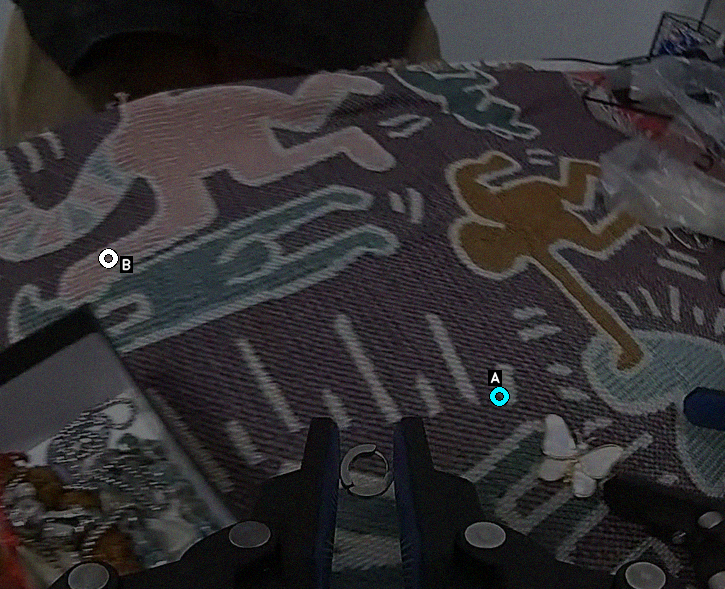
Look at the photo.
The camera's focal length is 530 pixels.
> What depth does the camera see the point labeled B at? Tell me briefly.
266 mm, roughly.
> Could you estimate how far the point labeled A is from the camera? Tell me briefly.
235 mm or so.
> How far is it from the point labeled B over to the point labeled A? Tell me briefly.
I get 216 mm.
